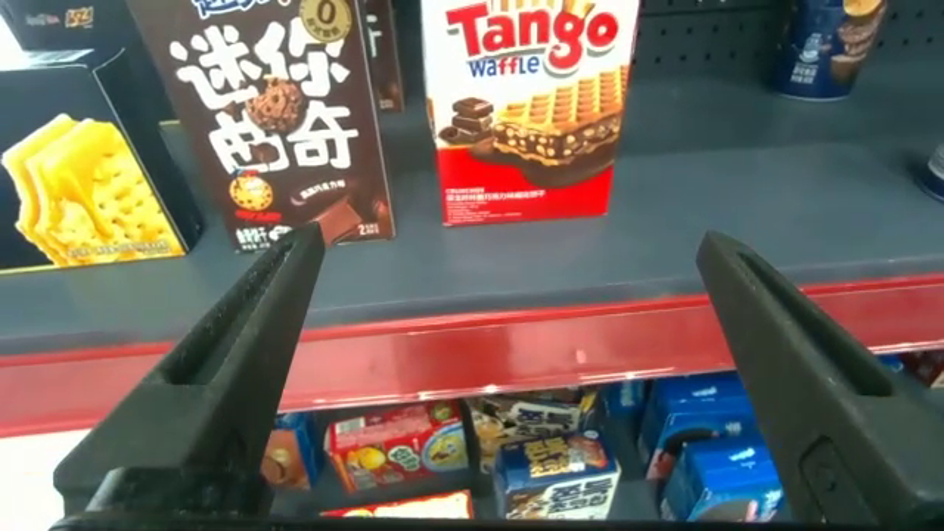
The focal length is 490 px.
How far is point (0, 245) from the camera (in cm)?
25.6
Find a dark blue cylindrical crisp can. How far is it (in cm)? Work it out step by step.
Pixel: (834, 43)
Opposite edges: (787, 32), (866, 57)
Size in pixels = sqrt((866 - 787)**2 + (57 - 32)**2) = 83 px
Physical size ~ 6.4 cm
Distance = focal length * physical size / size in pixels = 490 * 6.4 / 83 = 37.8 cm
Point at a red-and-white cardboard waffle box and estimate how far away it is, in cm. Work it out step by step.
Pixel: (533, 102)
Opposite edges: (428, 112), (624, 112)
Size in pixels = 624 - 428 = 196 px
Physical size ~ 10.1 cm
Distance = focal length * physical size / size in pixels = 490 * 10.1 / 196 = 25.2 cm
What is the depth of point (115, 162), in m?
0.24
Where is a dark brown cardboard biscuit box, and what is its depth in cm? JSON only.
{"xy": [280, 120], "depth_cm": 22.5}
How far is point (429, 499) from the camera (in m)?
0.49
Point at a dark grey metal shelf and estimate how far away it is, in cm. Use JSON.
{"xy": [648, 242], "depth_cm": 26.9}
